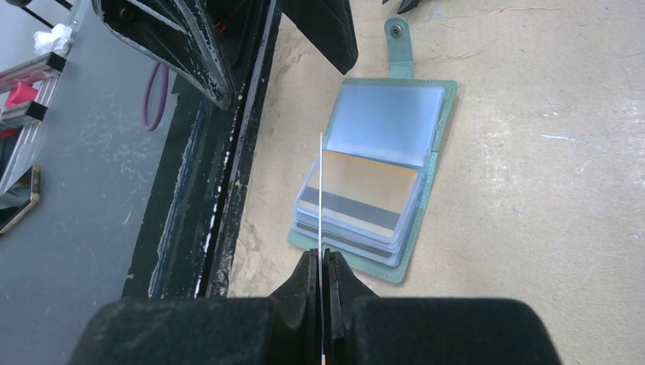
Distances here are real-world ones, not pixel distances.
How long would a straight line from the point at 173,286 to the point at 229,172 be?
approximately 0.131 m
What's nearer the camera in this picture, the point at 429,270 or the point at 229,172?
the point at 429,270
Camera distance of the point at 443,85?
approximately 0.249 m
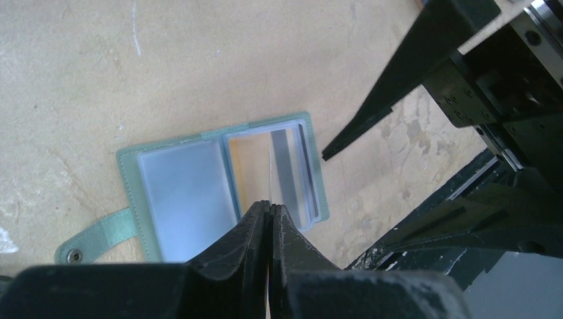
How long would a straight line from the point at 524,169 to the point at 83,81 be?
approximately 0.277 m
What's nearer the camera in this picture, the point at 120,49 or the point at 468,101?
the point at 468,101
Camera distance of the point at 524,169?
approximately 0.160 m
